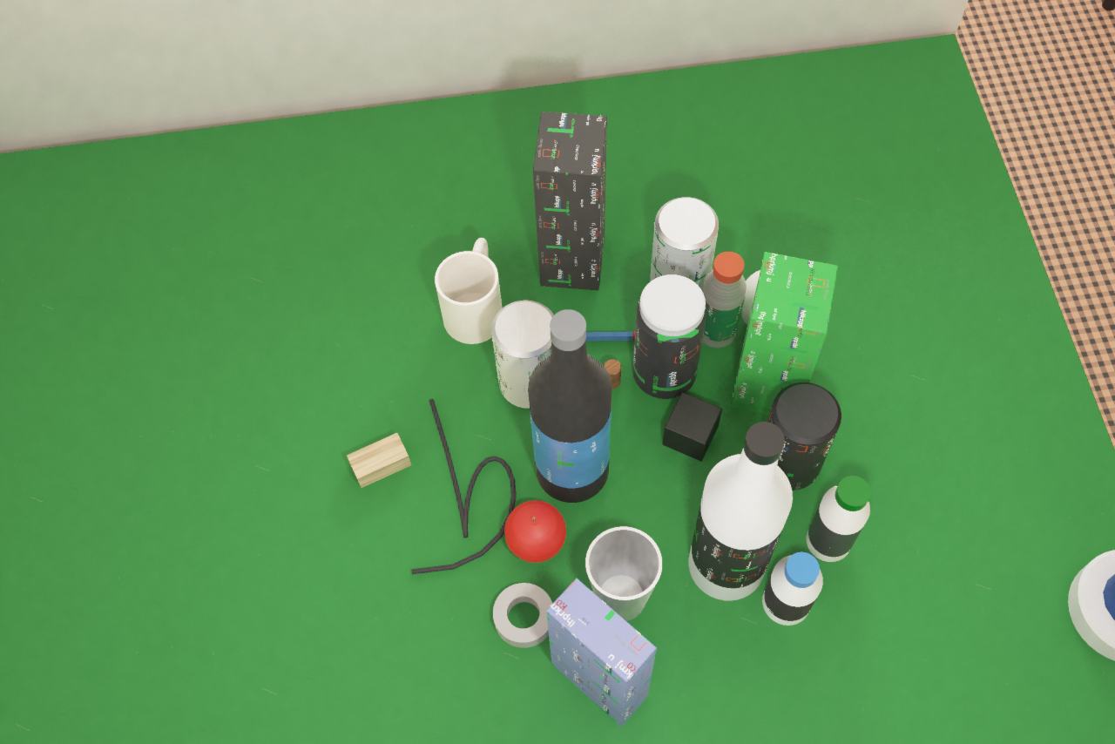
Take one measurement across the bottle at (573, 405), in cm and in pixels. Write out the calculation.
True size ≈ 7.2 cm
Edge pixels: (530, 405), (611, 405)
Size in pixels = 611 - 530 = 81 px
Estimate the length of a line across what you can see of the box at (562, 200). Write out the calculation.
True size ≈ 7.0 cm
Edge pixels: (535, 200), (605, 201)
Size in pixels = √((605 - 535)² + (201 - 200)²) = 70 px
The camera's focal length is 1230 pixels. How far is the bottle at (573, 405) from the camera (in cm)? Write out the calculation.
Distance from the camera = focal length × true size / size in pixels = 1230 × 7.2 / 81 = 109.3 cm
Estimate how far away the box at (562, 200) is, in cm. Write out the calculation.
Distance from the camera = focal length × true size / size in pixels = 1230 × 7.0 / 70 = 123.0 cm
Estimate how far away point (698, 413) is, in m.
1.251
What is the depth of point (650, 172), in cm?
144.6
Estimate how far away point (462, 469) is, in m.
1.277
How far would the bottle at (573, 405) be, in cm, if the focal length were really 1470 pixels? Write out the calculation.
Distance from the camera = focal length × true size / size in pixels = 1470 × 7.2 / 81 = 130.7 cm
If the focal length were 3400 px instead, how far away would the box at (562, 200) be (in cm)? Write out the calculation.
Distance from the camera = focal length × true size / size in pixels = 3400 × 7.0 / 70 = 340.0 cm
